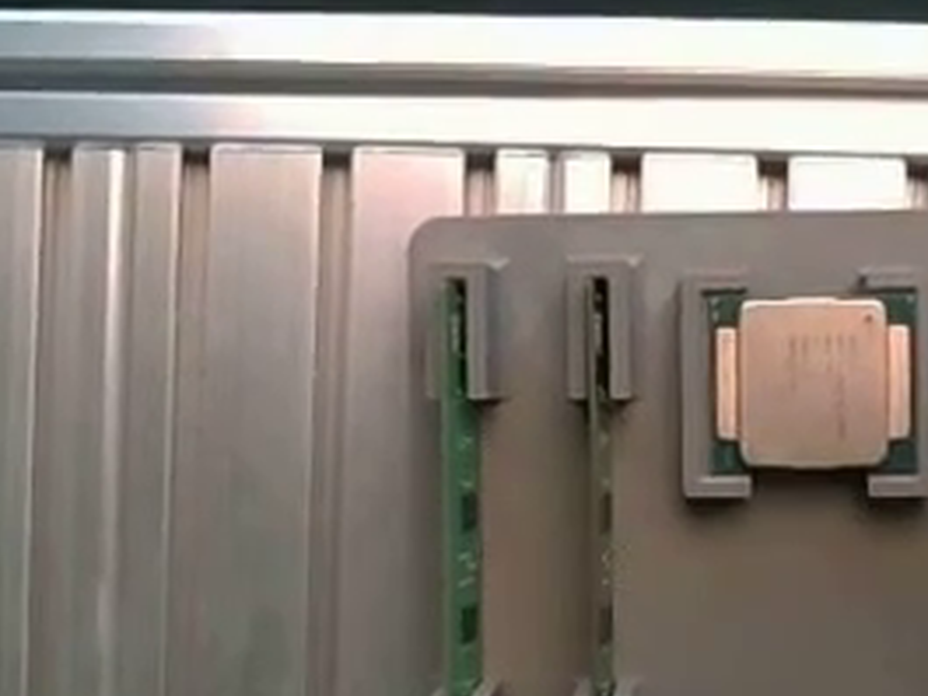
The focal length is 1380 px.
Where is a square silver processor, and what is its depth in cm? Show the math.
Location: (807, 403)
Endpoints: (719, 382), (894, 382)
Size in the image = 894 - 719 = 175 px
True size ≈ 4.4 cm
Distance from the camera = focal length * true size / size in the image = 1380 * 4.4 / 175 = 34.7 cm
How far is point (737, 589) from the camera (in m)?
0.367
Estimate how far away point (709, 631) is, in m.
0.367
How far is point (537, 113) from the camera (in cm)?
37.9
